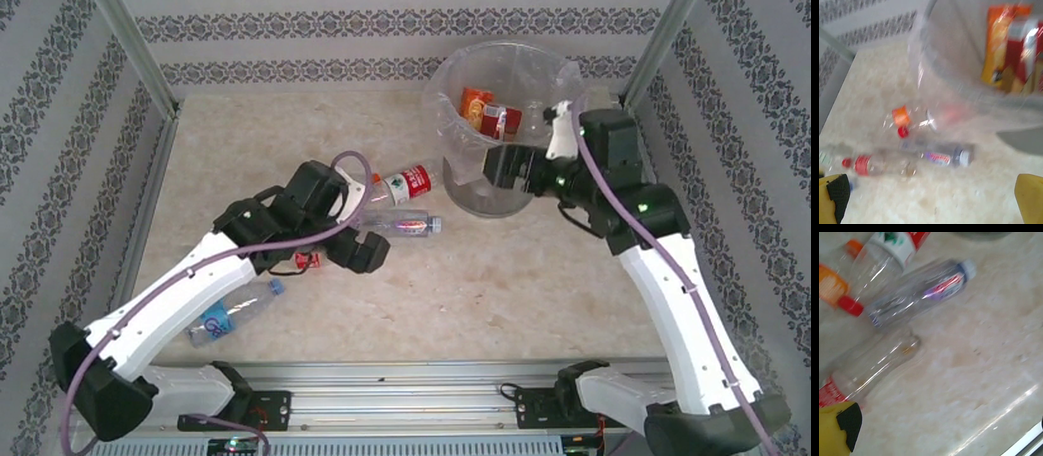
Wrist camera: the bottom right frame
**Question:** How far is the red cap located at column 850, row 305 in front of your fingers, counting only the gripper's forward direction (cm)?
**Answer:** 18.2 centimeters.

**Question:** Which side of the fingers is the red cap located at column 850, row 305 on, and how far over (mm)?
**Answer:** Left by 140 millimeters.

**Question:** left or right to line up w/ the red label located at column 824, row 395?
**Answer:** Left.

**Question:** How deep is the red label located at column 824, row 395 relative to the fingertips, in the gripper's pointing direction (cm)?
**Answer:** 9.8 centimeters.

